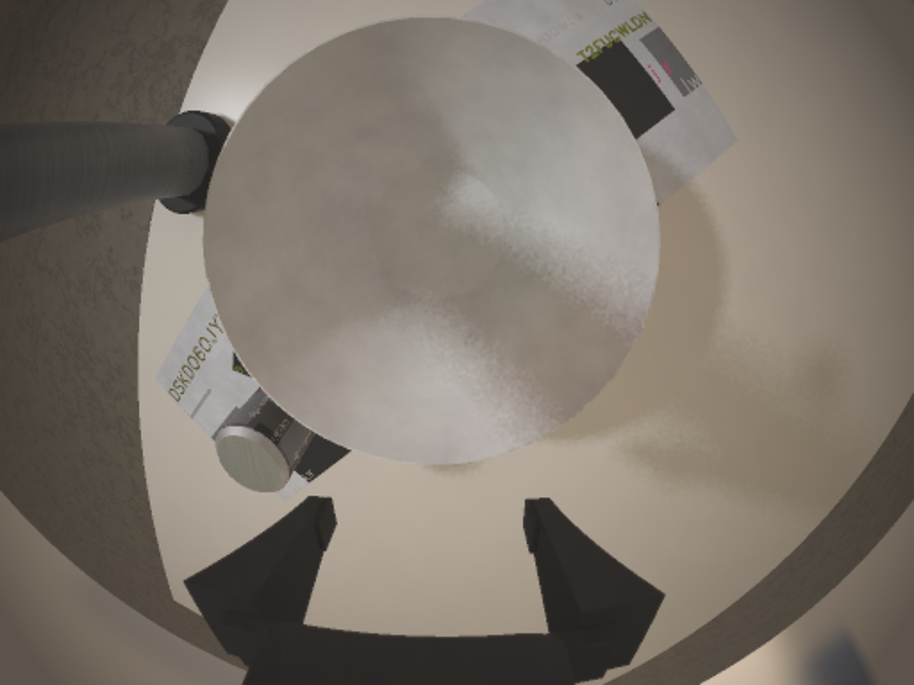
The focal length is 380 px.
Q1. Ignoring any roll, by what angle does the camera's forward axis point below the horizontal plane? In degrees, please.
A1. 67°

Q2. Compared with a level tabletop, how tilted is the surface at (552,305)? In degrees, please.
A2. 60°

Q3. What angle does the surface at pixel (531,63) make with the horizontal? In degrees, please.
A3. 64°

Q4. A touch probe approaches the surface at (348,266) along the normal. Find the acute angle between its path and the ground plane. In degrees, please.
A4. 31°

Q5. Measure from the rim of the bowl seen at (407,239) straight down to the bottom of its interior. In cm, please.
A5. 11.4 cm

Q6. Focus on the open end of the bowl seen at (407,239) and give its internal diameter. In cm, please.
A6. 22.9 cm

